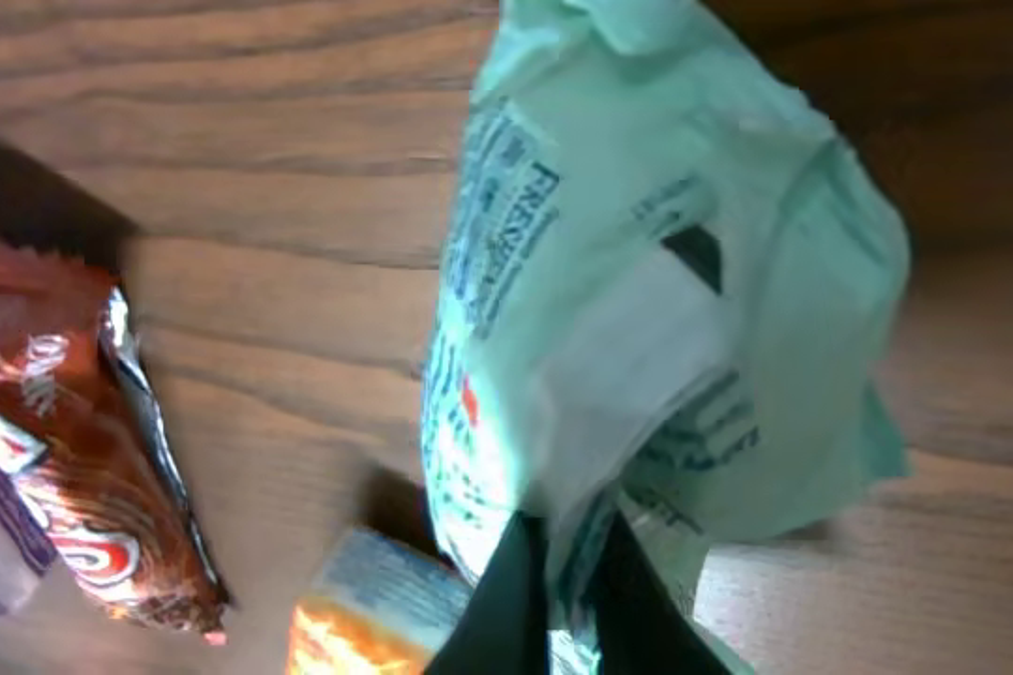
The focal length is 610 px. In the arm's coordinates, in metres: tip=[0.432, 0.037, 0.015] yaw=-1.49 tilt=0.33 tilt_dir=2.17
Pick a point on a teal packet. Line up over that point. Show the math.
Teal packet: pixel (678, 252)
Where the gripper would land: (593, 444)
Gap right in the image ≈ 0.013 m
Gap up in the image ≈ 0.054 m
Image right, in the arm's axes = (cos(yaw), sin(yaw)) = (cos(-1.49), sin(-1.49)) = (0.081, -0.997)
Image up, in the arm's axes = (-sin(yaw), cos(yaw)) = (0.997, 0.081)
Move = gap right × image right + gap up × image up = 0.013 × (0.081, -0.997) + 0.054 × (0.997, 0.081) = (0.055, -0.009) m
Target = tip + move = (0.432, 0.037) + (0.055, -0.009) = (0.487, 0.028) m
Distance to move = √(0.055² + (-0.009)²) = 0.056 m
Lined up already (within 0.02 m)? 0.056 ≥ 0.02, so no
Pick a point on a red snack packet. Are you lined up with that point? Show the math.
Red snack packet: pixel (57, 419)
Where the gripper would land: (593, 444)
Gap right in the image ≈ -0.111 m
Gap up in the image ≈ -0.003 m
Image right, in the arm's axes = (cos(yaw), sin(yaw)) = (cos(-1.49), sin(-1.49)) = (0.081, -0.997)
Image up, in the arm's axes = (-sin(yaw), cos(yaw)) = (0.997, 0.081)
Move = gap right × image right + gap up × image up = -0.111 × (0.081, -0.997) + (-0.003) × (0.997, 0.081) = (-0.012, 0.110) m
Target = tip + move = (0.432, 0.037) + (-0.012, 0.110) = (0.420, 0.147) m
Distance to move = √((-0.012)² + 0.110²) = 0.111 m
Lined up (within 0.02 m)? 0.111 ≥ 0.02, so no
